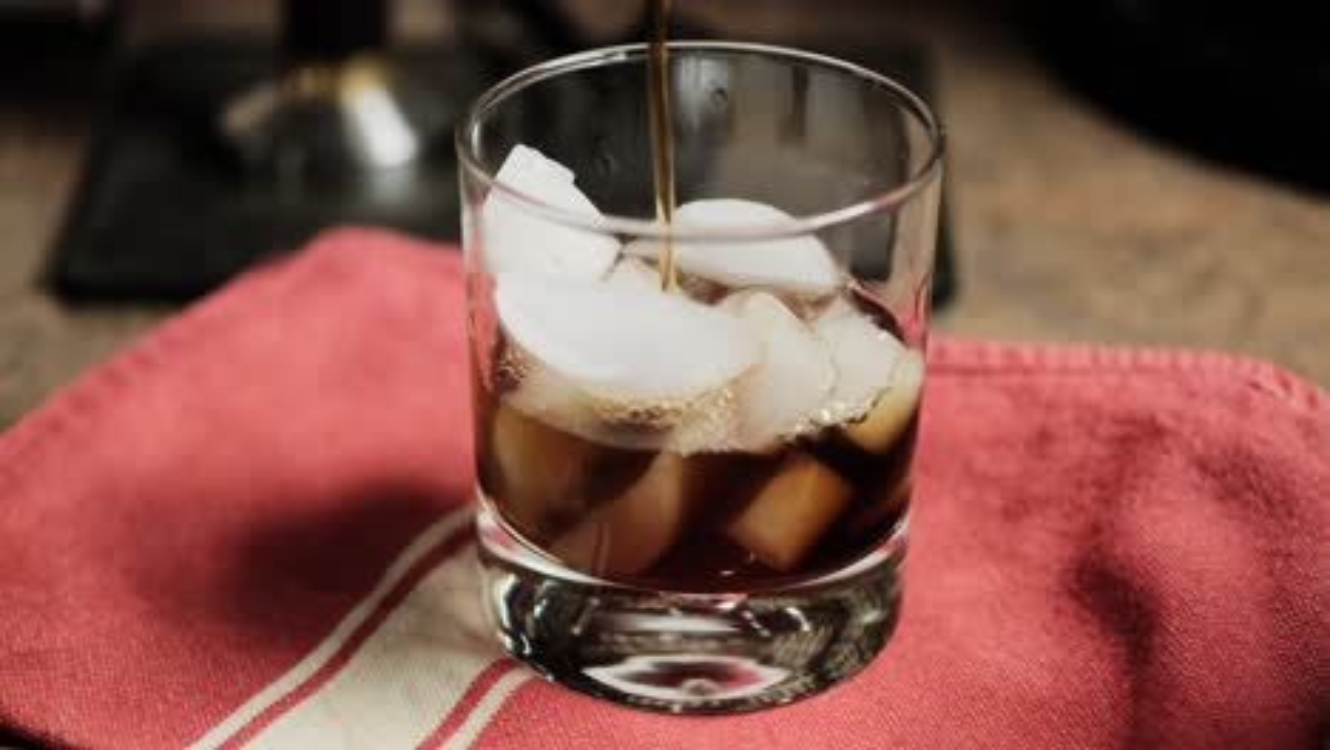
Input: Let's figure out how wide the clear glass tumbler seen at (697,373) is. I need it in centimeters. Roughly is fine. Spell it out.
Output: eight centimetres
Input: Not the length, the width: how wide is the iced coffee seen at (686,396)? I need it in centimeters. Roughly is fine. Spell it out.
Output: eight centimetres
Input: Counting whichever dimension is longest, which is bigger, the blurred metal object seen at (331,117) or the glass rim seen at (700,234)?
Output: the glass rim
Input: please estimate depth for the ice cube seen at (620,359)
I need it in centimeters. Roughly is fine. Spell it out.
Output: fifty centimetres
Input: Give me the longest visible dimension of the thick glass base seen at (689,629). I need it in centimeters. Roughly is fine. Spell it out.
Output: seven centimetres
